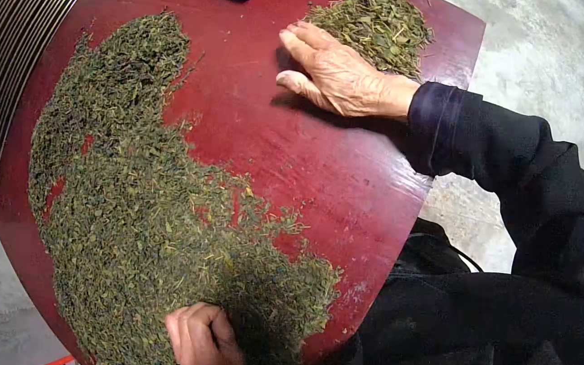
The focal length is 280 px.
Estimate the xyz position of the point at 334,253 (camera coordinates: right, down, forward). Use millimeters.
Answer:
(44, 77, 294)

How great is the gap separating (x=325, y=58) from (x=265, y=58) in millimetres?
109

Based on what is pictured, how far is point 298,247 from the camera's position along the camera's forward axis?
303mm

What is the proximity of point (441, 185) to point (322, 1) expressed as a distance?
0.70m

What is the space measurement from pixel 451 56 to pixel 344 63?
0.513ft

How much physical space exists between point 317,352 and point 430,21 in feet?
1.46

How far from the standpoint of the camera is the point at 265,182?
0.31m

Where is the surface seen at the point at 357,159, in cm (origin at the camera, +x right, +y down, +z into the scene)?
(7.2, -2.5, 29.8)

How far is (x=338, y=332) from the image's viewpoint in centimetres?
28.4

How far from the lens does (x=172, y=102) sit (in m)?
0.34

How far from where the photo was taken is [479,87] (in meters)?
0.85

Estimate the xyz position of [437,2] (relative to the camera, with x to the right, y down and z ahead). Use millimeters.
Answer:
(197, -256, 292)

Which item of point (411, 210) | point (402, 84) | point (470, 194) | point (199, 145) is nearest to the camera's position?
point (402, 84)

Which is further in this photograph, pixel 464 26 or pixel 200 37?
pixel 200 37

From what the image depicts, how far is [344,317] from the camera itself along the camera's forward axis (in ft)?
0.94

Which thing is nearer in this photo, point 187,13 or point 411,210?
point 411,210

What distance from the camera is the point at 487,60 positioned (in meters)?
0.82

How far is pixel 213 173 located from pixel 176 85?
142 millimetres

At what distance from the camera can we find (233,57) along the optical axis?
339 mm

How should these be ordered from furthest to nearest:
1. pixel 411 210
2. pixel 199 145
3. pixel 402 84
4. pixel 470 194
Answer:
pixel 470 194 → pixel 199 145 → pixel 411 210 → pixel 402 84

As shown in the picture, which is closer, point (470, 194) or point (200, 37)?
point (200, 37)

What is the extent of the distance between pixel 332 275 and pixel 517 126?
244 mm

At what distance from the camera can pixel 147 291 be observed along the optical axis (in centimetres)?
28.3
